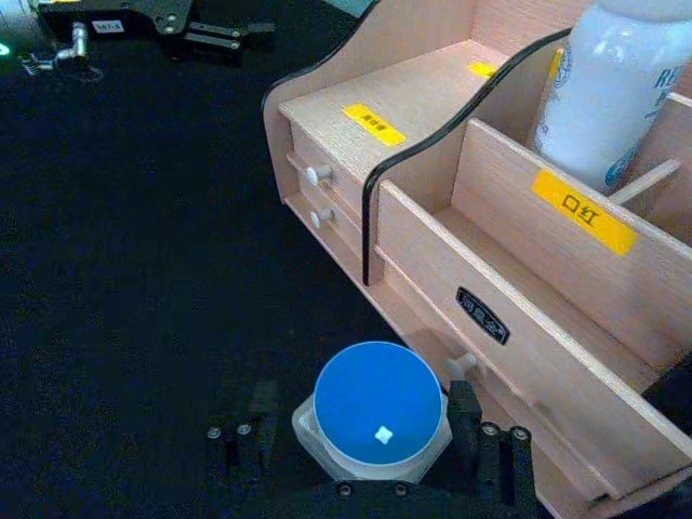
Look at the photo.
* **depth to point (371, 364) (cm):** 19
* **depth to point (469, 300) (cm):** 19
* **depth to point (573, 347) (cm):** 15
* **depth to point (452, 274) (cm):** 19
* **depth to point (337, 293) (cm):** 28
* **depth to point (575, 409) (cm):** 16
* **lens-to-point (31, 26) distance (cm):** 27
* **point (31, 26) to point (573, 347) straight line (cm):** 36
